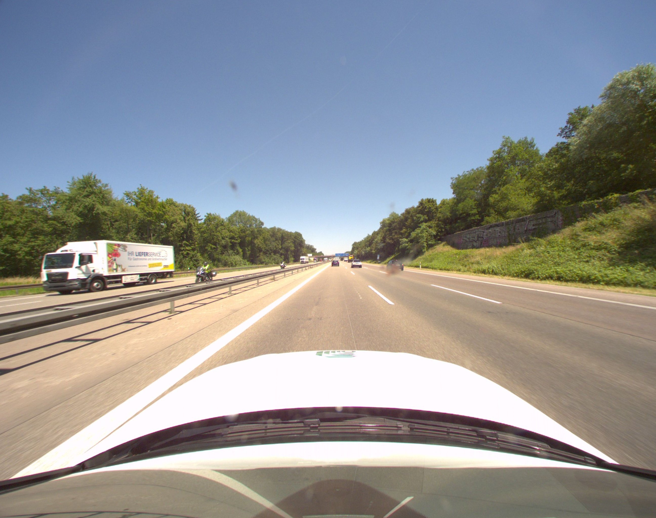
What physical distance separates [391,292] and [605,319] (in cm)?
658

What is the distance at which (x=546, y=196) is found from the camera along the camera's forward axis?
2890 centimetres

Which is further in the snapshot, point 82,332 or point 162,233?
point 162,233

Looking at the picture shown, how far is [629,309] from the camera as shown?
7.15 meters

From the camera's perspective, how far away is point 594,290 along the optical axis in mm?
10969

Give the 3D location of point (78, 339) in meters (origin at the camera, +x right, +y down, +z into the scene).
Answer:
(-5.08, 1.62, 4.91)

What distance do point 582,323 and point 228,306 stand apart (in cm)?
958

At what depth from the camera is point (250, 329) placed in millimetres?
5509

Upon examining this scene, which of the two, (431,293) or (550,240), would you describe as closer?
(431,293)

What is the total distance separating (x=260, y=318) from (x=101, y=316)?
309 centimetres

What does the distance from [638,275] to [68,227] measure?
2877 inches

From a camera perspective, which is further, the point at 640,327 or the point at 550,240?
the point at 550,240

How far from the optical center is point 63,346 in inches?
179

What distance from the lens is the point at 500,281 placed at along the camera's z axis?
15985 millimetres

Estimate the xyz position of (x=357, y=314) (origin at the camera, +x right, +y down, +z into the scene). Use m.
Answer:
(0.68, 1.56, 6.76)

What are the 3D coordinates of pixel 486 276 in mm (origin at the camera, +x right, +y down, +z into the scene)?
(12764, 1540, 20373)

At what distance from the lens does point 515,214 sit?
103ft

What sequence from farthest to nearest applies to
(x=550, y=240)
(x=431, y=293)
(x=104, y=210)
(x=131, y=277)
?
(x=104, y=210), (x=550, y=240), (x=131, y=277), (x=431, y=293)

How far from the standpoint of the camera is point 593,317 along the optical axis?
6.14 meters

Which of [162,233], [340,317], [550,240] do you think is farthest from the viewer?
[162,233]

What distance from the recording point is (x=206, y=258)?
245ft

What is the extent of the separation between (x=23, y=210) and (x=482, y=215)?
2943 inches

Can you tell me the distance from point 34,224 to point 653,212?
3256 inches
